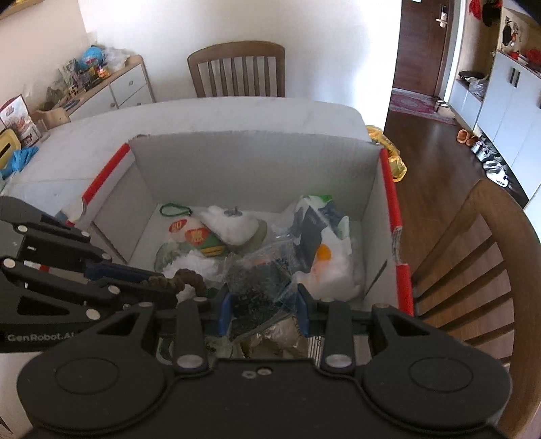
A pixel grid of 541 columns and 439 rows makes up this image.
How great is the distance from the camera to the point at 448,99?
192.9cm

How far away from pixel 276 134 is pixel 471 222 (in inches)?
16.07

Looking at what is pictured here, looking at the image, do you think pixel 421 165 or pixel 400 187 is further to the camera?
pixel 421 165

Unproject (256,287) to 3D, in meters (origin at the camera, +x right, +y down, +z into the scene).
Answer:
(-0.005, 0.028, 0.125)

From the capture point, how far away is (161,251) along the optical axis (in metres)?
0.24

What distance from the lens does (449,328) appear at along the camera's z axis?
38.4 centimetres

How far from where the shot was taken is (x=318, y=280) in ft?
0.61

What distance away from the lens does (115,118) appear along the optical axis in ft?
1.83

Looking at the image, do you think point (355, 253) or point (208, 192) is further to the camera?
point (208, 192)

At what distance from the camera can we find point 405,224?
1187 millimetres

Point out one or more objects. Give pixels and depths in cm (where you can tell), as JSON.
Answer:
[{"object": "wooden chair", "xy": [490, 256]}, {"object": "box", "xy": [256, 162], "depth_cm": 24.8}]

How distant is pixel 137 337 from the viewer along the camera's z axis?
0.206 feet

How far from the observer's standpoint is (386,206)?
0.17 m

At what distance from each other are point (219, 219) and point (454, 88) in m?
2.95

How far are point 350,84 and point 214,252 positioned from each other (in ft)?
3.82

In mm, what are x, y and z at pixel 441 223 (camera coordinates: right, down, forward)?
(986, -44, 1167)

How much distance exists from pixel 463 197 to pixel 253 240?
1.68 metres

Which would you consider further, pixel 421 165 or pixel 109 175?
pixel 421 165
